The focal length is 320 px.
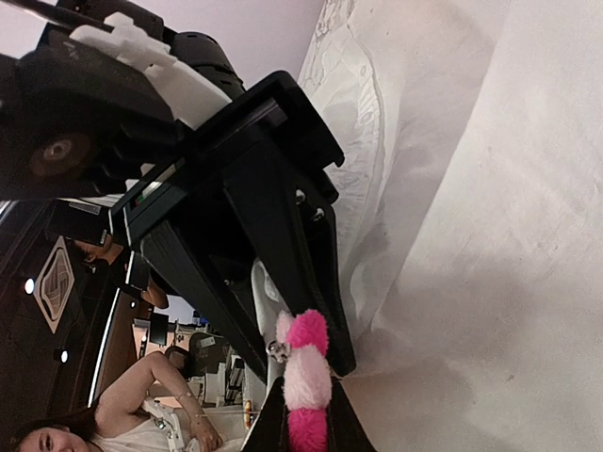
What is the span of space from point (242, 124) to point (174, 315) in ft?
13.785

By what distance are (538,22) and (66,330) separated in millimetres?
4944

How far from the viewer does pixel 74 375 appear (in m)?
3.265

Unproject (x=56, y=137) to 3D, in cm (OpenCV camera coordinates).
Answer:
(-4.9, -1.7, 4.9)

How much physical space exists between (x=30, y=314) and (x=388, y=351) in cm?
406.9

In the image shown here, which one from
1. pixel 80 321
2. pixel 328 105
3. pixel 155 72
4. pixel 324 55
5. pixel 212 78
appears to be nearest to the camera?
pixel 155 72

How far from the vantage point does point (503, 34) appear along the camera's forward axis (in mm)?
120

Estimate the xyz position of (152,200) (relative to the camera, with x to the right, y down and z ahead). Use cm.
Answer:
(-5.9, -1.0, 11.7)

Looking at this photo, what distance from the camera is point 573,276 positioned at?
68 millimetres

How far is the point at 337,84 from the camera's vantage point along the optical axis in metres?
0.361

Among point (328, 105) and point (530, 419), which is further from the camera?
point (328, 105)

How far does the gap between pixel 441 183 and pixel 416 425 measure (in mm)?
115

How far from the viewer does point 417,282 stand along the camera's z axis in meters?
0.148

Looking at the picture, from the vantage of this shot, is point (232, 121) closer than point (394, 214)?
Yes

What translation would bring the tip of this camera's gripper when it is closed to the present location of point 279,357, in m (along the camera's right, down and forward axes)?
(-0.009, -0.010, 0.004)

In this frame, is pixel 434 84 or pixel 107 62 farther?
pixel 434 84

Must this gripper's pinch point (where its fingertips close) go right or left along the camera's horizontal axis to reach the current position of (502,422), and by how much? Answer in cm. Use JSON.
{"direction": "right", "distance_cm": 6.1}

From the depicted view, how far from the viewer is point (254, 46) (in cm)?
62.4

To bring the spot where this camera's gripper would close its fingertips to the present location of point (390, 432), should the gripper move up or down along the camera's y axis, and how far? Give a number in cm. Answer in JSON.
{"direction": "down", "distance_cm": 4.8}

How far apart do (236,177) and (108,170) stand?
42mm

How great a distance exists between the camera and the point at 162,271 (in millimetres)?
109

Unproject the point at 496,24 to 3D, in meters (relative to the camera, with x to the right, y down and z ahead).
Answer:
(0.102, -0.106, 0.126)

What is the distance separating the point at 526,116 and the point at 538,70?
0.93 inches

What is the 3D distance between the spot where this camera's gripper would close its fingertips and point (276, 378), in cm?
1.1

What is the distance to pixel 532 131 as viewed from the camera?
9.7 cm

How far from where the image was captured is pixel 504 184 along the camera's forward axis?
0.349 ft

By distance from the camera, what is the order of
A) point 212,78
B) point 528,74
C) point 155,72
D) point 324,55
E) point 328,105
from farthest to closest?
point 324,55 → point 328,105 → point 212,78 → point 528,74 → point 155,72
